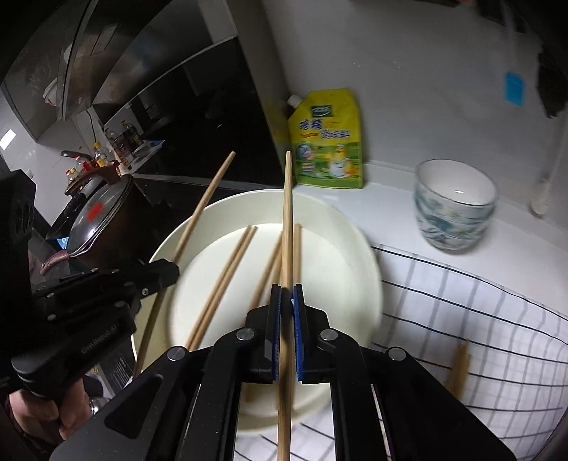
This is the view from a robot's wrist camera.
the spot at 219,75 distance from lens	25.1 cm
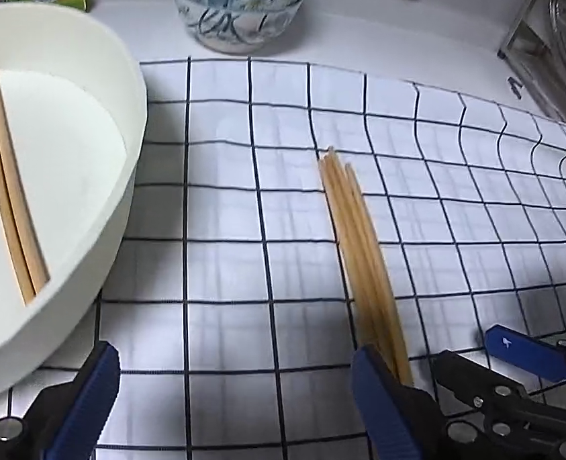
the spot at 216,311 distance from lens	21.5 cm
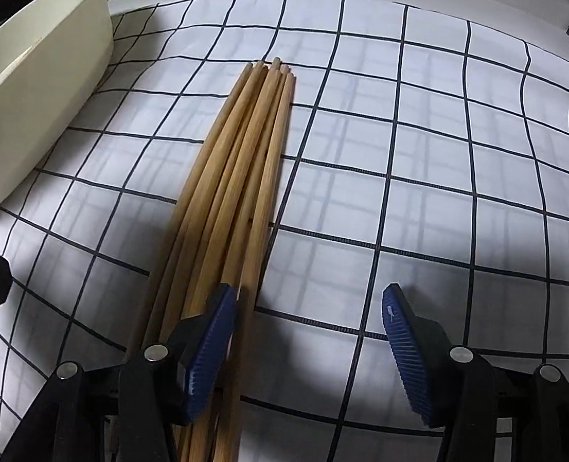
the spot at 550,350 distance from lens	10.3 cm
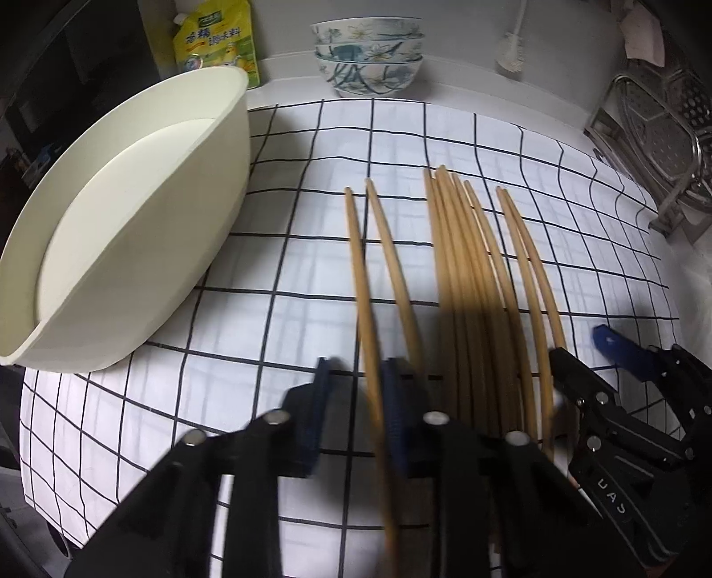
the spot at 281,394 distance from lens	12.2 cm
